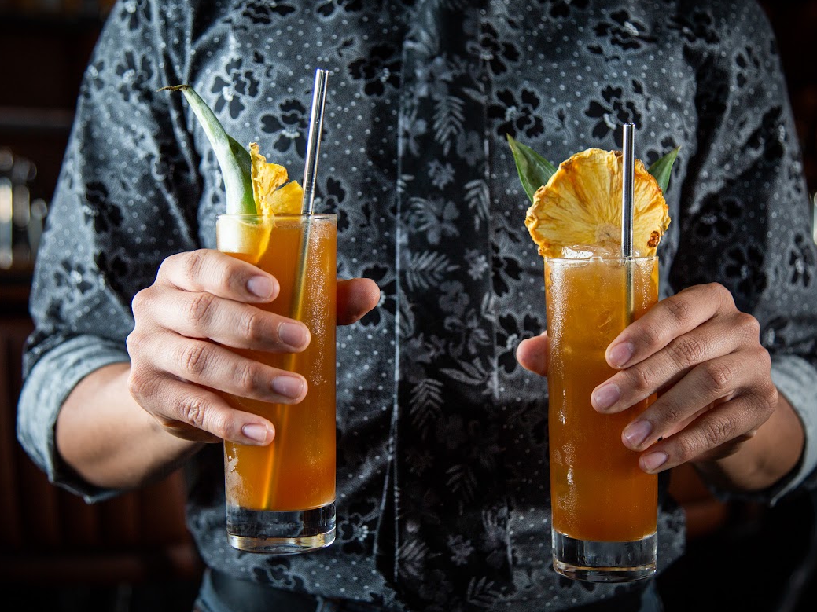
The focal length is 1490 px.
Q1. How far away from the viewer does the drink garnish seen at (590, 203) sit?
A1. 710 millimetres

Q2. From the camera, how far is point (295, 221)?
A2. 714 millimetres

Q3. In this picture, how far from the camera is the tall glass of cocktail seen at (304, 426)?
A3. 721 millimetres

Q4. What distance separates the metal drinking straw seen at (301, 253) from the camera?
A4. 715 millimetres

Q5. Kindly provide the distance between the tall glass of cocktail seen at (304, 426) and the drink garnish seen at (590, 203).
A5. 175 millimetres

